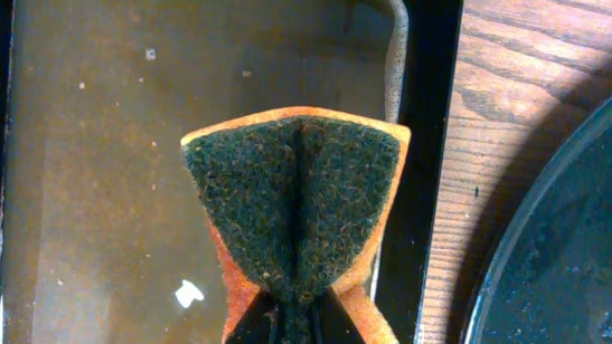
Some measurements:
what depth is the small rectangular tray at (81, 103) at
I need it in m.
0.155 metres
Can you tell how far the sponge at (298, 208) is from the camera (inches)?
3.5 inches
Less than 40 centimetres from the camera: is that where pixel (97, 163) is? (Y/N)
Y
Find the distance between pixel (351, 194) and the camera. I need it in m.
0.089 metres
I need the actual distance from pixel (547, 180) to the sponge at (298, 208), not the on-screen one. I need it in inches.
5.2 inches
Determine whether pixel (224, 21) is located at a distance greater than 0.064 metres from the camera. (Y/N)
Y
